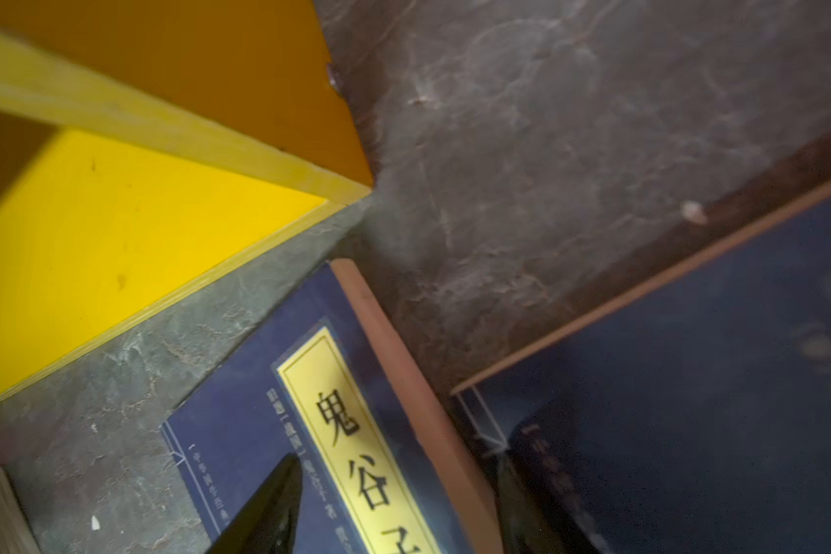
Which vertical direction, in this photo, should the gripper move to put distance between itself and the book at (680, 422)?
down

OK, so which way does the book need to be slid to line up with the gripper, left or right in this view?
left

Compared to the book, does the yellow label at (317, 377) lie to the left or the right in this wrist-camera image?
left

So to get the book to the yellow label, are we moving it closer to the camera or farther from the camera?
farther

